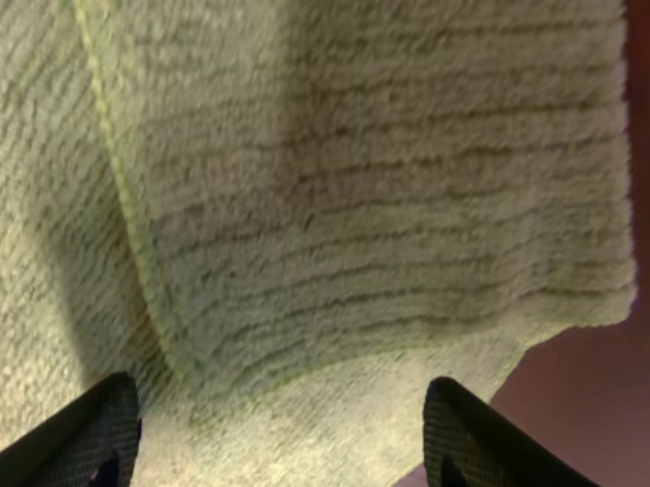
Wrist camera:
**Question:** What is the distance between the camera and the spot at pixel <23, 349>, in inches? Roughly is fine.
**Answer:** about 3 inches

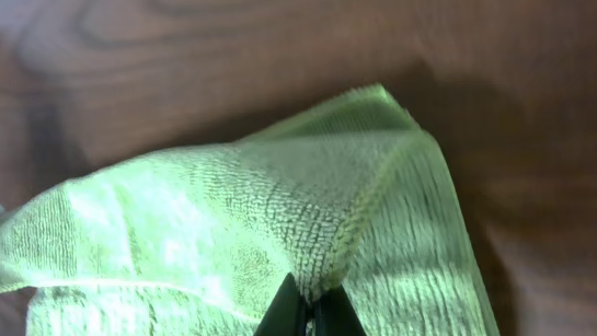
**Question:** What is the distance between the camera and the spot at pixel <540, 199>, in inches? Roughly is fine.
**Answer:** about 4 inches

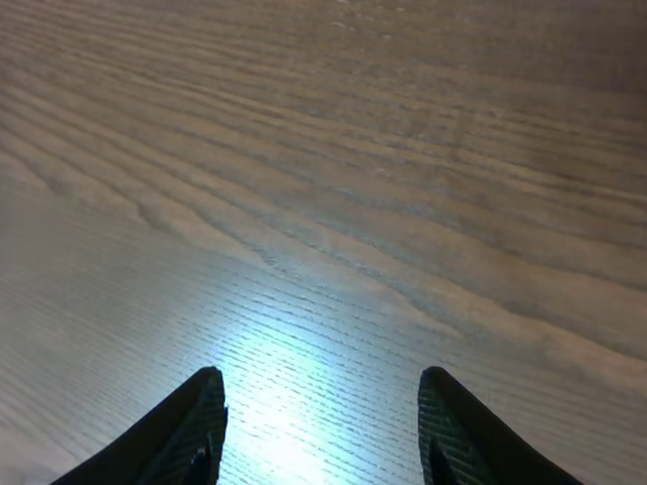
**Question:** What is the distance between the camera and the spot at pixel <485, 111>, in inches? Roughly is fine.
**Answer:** about 8 inches

